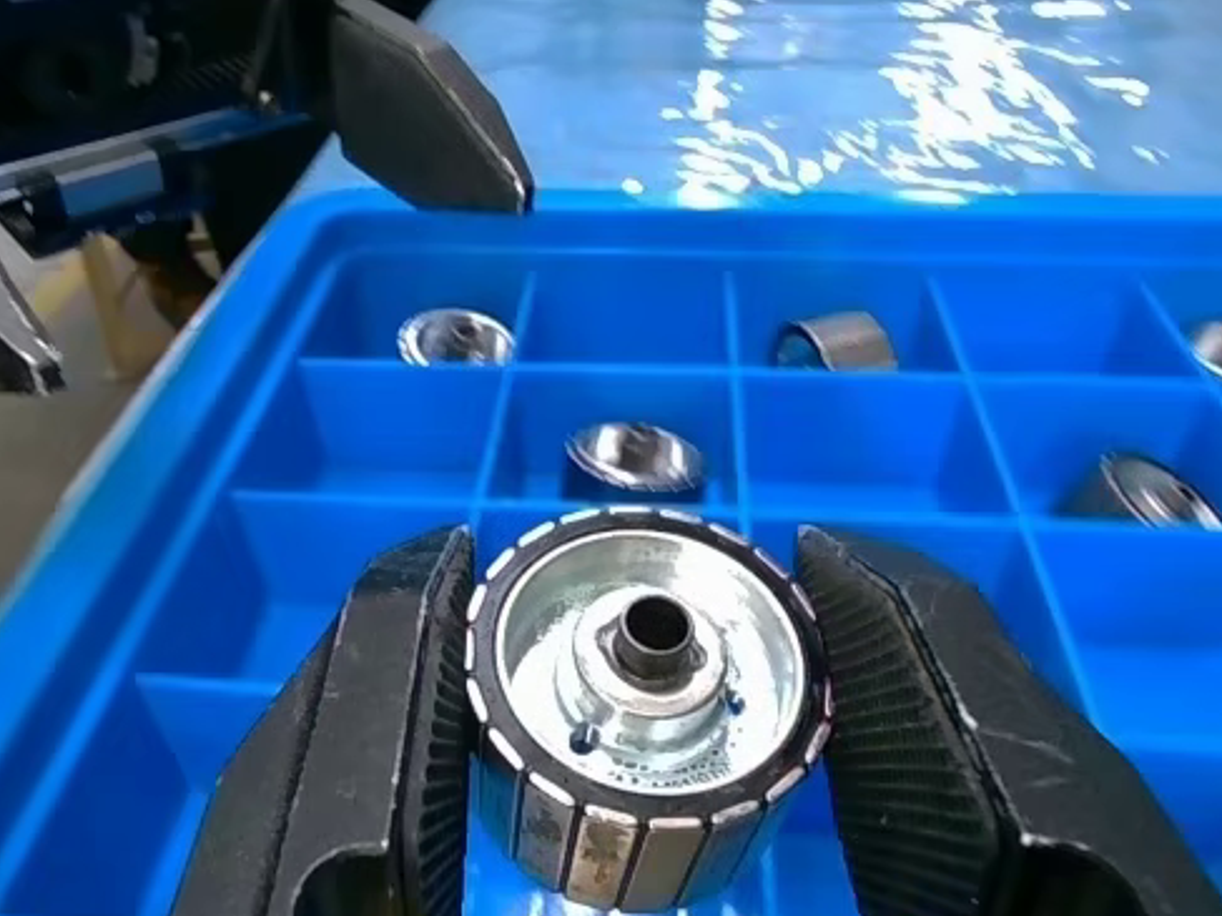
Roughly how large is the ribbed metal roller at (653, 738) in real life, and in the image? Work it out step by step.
Real size ≈ 3.7 cm
Edges: (630, 507), (670, 906)
Size in the image = √((670 - 630)² + (906 - 507)²) = 401 px
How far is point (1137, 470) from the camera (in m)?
0.207
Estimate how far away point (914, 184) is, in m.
0.386
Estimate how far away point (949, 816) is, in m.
0.065
